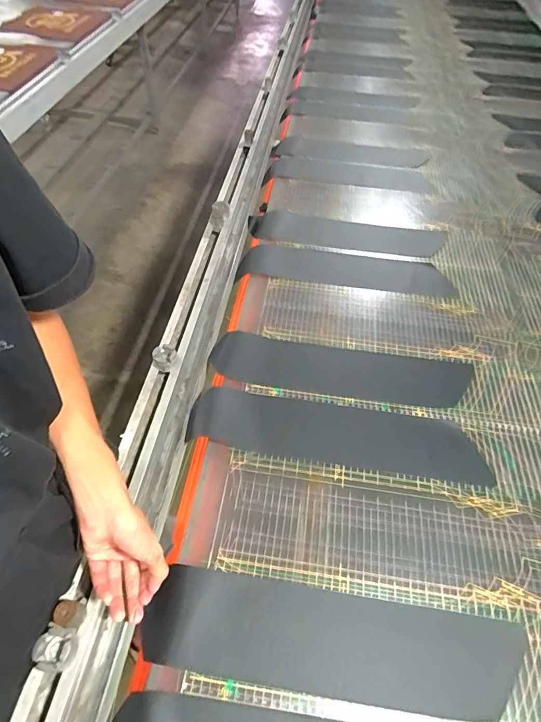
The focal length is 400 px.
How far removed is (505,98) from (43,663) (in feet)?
7.372

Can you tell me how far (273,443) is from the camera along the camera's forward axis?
0.730 metres

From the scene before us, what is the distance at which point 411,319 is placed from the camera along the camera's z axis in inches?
31.94

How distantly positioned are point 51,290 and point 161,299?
1555mm

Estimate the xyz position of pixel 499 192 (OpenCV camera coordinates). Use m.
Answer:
(0.648, -0.478, 1.147)

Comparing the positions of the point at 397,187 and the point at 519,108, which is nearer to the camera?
the point at 397,187

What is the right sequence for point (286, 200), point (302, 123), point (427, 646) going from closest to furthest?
point (427, 646), point (286, 200), point (302, 123)

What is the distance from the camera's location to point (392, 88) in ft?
5.213

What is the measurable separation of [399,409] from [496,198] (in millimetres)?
822

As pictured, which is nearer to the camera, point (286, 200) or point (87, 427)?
point (87, 427)

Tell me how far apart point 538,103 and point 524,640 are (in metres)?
1.946

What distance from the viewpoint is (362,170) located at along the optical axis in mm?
1136

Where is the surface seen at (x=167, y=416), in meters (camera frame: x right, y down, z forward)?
(-0.164, 0.089, 0.649)

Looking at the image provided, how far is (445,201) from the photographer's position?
1.105 meters

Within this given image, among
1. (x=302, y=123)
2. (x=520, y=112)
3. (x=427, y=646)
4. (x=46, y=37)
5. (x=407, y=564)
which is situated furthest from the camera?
(x=46, y=37)

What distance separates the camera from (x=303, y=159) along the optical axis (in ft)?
3.842

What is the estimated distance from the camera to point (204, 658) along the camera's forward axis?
46.3 centimetres

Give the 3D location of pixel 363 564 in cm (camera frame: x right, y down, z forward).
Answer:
(12.3, 26.9, 53.4)

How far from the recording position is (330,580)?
521mm

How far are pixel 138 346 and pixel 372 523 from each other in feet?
4.518

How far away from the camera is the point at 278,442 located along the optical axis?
72.8 centimetres

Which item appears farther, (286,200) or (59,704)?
(286,200)

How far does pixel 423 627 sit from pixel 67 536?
0.433 meters
